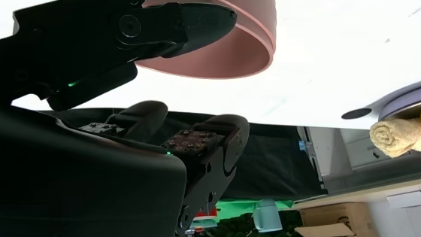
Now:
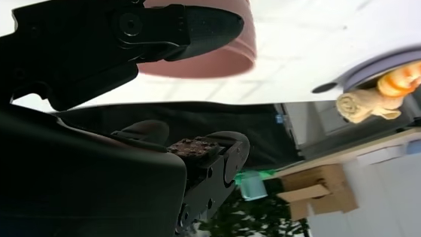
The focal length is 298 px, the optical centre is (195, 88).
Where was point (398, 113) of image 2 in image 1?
out of view
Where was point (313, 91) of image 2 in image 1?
[342, 116]
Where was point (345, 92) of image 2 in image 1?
[381, 120]
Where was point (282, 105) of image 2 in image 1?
[306, 130]
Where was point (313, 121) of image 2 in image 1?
[339, 152]
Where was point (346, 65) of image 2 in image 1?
[385, 89]
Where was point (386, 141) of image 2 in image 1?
out of view
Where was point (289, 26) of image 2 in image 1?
[320, 34]
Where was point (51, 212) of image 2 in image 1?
on the gripper
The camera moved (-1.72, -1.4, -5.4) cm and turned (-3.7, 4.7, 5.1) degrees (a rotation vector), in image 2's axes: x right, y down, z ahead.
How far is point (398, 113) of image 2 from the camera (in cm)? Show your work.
Match in image 1: out of view, so can't triangulate
Estimated depth ≈ 65.5 cm
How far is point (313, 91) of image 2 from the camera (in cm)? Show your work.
Match in image 1: (342, 116)
Lens distortion: small
Corrected for the turn = (342, 116) rotated by (3.7, -4.7, -5.1) degrees = (313, 84)
Shift in y = 84 - 91 = -7 px, too small to triangulate
Estimated depth ≈ 68.6 cm
